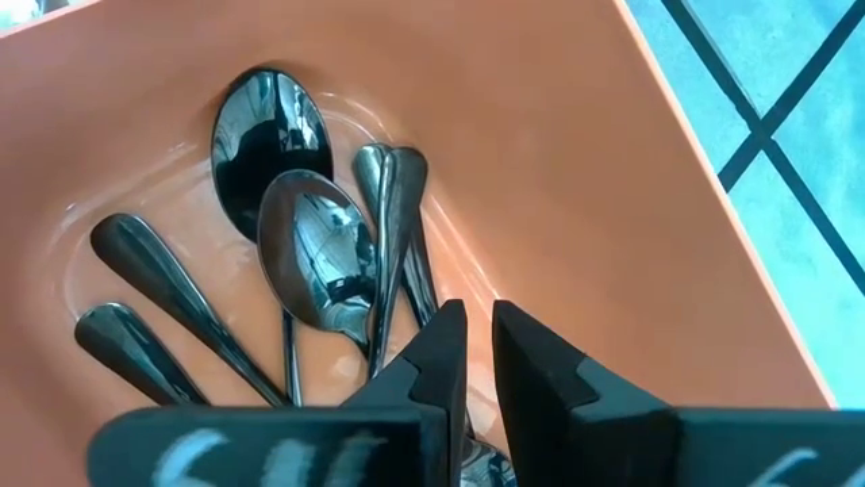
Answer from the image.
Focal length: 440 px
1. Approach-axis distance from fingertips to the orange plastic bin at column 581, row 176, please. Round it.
0.04 m
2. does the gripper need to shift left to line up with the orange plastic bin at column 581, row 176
no
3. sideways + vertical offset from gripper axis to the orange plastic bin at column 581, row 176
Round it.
0.03 m to the right; 0.03 m up
